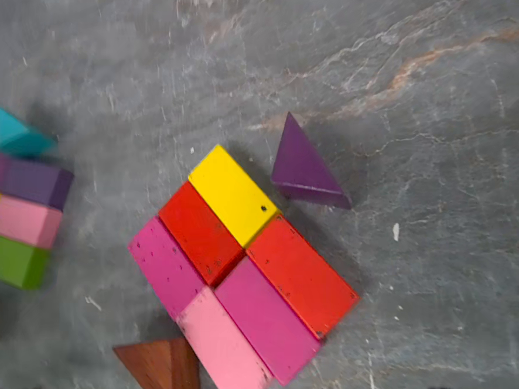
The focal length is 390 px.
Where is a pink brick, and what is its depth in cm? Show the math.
Location: (236, 369)
Edges: (202, 364), (244, 336)
Apparent size = √((244 − 202)² + (364 − 336)²) = 50 px
Actual size ≈ 2.8 cm
Depth = focal length × actual size / apparent size = 390 × 2.8 / 50 = 21.8 cm
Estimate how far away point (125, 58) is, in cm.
33.7
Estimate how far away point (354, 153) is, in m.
0.235
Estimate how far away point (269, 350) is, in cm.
20.9
